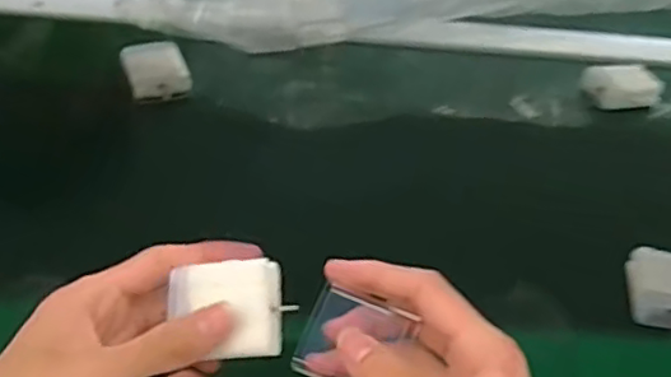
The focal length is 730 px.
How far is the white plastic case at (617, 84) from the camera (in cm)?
58.1
